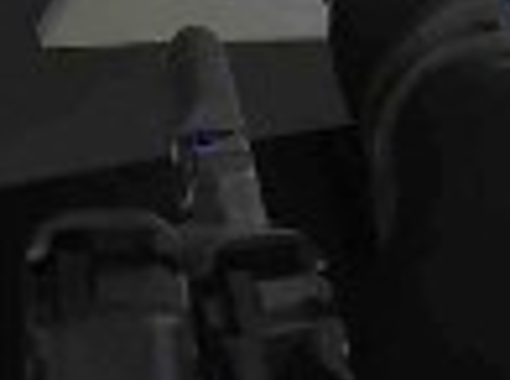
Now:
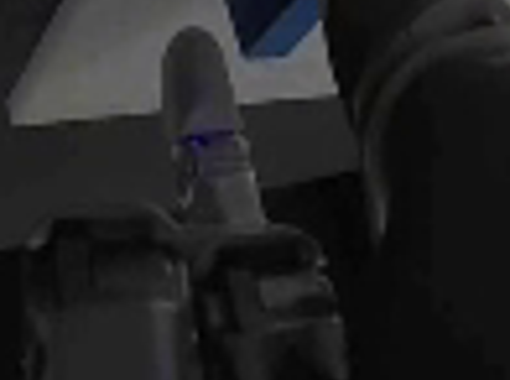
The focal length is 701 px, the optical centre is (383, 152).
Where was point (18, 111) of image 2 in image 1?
[47, 35]
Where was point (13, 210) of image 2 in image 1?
[31, 141]
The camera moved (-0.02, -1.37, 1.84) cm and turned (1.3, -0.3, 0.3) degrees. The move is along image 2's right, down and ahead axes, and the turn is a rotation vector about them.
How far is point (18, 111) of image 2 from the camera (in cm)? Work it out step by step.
In image 1: (47, 35)
Lens distortion: too large to triangulate
Estimated depth ~ 17.5 cm
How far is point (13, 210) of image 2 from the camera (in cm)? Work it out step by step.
In image 1: (31, 141)
Lens distortion: too large to triangulate
Estimated depth ~ 23.2 cm
